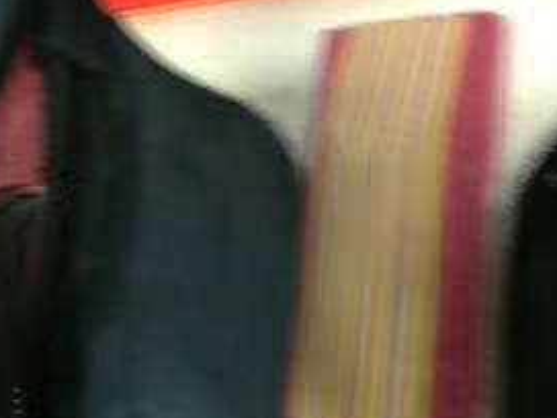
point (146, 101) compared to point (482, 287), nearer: point (482, 287)
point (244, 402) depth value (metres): 0.127
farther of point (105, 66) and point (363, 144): point (105, 66)
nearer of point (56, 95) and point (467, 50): point (467, 50)
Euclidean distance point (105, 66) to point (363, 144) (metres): 0.060
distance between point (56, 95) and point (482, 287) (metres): 0.084
